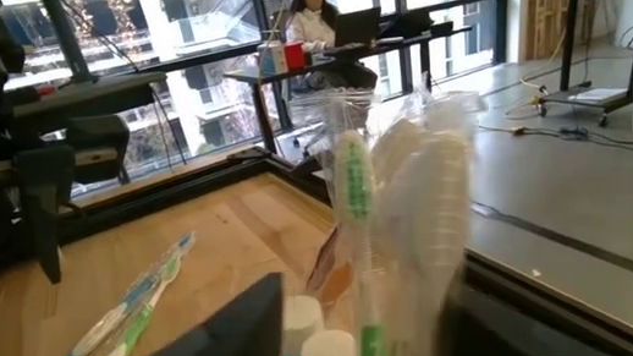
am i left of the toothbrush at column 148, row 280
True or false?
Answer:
False.
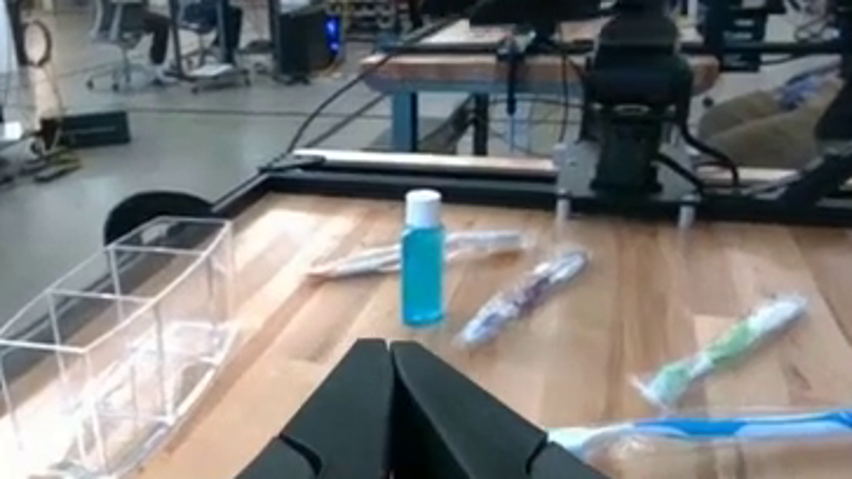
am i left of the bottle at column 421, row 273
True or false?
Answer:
True.
